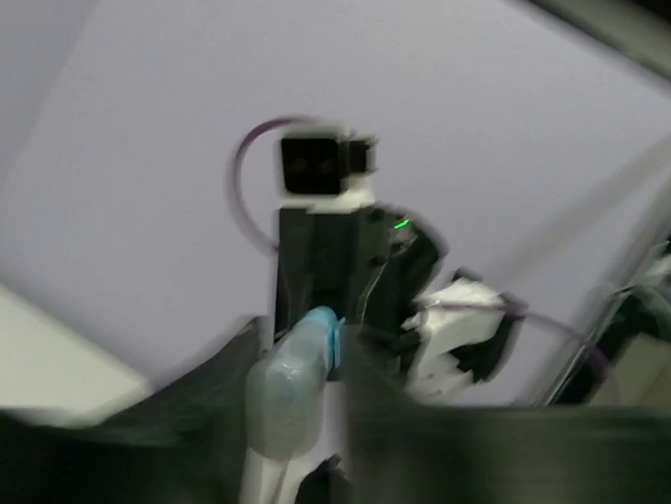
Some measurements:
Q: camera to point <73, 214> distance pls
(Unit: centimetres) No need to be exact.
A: Maybe 89 cm.
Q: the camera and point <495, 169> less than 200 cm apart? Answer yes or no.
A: yes
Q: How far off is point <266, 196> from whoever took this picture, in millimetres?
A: It's 873 mm away.
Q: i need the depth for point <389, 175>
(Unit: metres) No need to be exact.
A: Its depth is about 0.86 m.
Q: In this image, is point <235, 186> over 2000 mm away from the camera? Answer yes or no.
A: no
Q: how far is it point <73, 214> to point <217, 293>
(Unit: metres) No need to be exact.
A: It's about 0.30 m.
